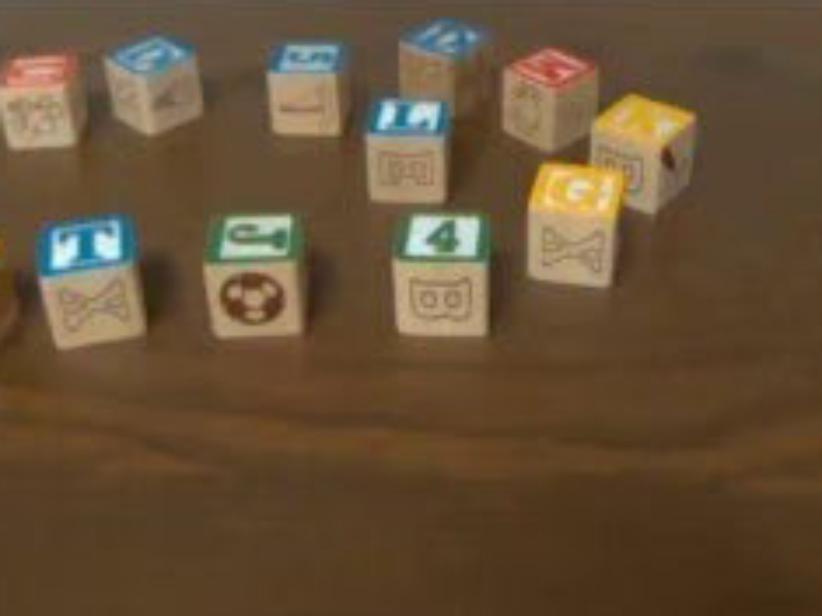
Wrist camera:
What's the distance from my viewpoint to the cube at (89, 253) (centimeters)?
It's 37.0 cm away.
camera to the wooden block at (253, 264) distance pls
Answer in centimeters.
36.6 cm or so.
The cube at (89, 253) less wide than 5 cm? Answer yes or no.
yes
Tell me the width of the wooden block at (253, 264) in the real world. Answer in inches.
Just about 1.2 in.
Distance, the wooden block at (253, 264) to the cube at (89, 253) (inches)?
About 2.1 in apart.
